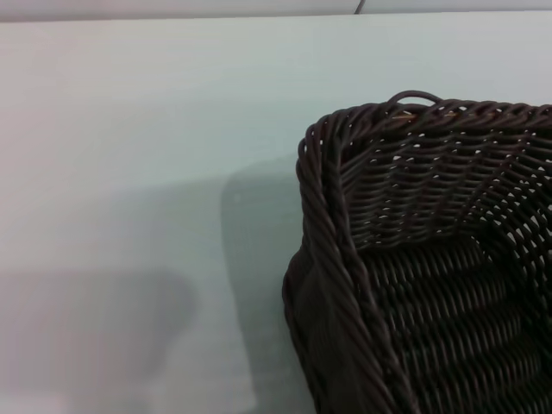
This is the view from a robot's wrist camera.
**I'd like the distance from the camera to the spot at [180, 96].
A) 52 cm
B) 35 cm**
B)

**What is the true 3D distance from the spot at [121, 239] to the spot at [520, 34]?
A) 66 cm
B) 43 cm**
B)

**how far away is the spot at [121, 239] from the camera in this shot
A) 29 cm
B) 20 cm**
A)

